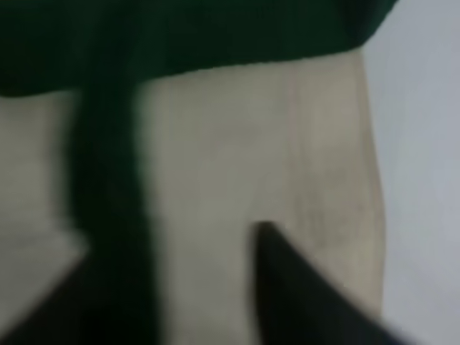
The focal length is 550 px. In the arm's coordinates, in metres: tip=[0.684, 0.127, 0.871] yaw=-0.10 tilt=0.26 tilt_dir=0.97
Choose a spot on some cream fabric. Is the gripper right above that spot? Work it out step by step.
Cream fabric: pixel (301, 131)
Where the gripper would land: (145, 148)
Gap right in the image ≈ 0.073 m
Gap up in the image ≈ 0.004 m
Image right, in the arm's axes = (cos(yaw), sin(yaw)) = (cos(-0.10), sin(-0.10)) = (0.995, -0.100)
Image up, in the arm's axes = (-sin(yaw), cos(yaw)) = (0.100, 0.995)
Move = gap right · image right + gap up · image up = 0.073 · (0.995, -0.100) + 0.004 · (0.100, 0.995) = (0.073, -0.003) m
New position = tip + move = (0.684, 0.127) + (0.073, -0.003) = (0.757, 0.124) m
Distance to move = √(0.073² + (-0.003)²) = 0.073 m
Lined up (within 0.02 m)? 0.073 ≥ 0.02, so no
